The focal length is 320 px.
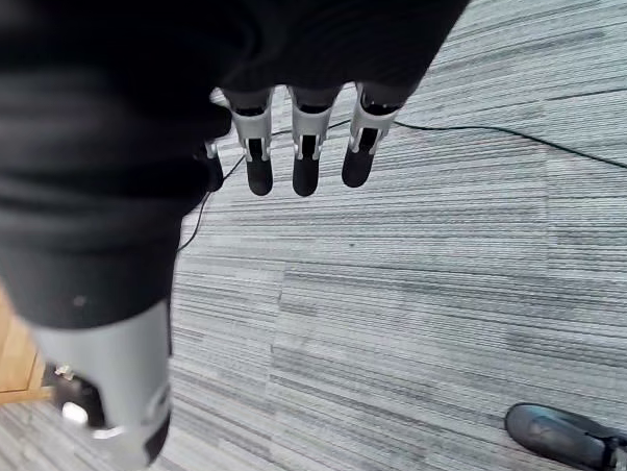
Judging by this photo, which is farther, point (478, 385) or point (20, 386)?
point (20, 386)

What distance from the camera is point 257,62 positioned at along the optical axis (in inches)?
2.86

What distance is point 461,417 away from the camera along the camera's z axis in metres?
0.51

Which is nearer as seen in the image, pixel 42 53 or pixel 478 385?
pixel 42 53

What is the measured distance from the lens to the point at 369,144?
0.16 metres

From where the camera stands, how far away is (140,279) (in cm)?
6.2

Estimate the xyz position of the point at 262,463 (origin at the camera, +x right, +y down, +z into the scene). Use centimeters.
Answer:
(-10.3, 46.3, 63.4)

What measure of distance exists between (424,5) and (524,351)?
561mm

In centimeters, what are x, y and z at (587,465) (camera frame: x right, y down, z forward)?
(33.6, 28.2, 39.3)

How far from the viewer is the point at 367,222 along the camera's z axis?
65.8 centimetres

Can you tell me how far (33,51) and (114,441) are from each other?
0.256 feet

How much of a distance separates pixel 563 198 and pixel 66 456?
1.50m

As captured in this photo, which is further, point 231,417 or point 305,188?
point 231,417

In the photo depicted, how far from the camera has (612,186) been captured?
0.51 m

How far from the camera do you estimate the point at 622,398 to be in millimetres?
434

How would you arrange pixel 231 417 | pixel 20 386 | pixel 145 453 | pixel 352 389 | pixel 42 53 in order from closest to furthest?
1. pixel 42 53
2. pixel 145 453
3. pixel 352 389
4. pixel 231 417
5. pixel 20 386

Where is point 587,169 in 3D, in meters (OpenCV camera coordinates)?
(0.420, -0.100, 0.526)

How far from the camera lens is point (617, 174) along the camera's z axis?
0.51m

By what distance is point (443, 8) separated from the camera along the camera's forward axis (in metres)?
0.07

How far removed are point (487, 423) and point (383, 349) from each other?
7.19 inches

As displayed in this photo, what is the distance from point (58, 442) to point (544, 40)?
1701mm

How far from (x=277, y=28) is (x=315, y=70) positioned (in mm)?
18

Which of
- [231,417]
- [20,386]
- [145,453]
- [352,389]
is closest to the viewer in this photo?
[145,453]
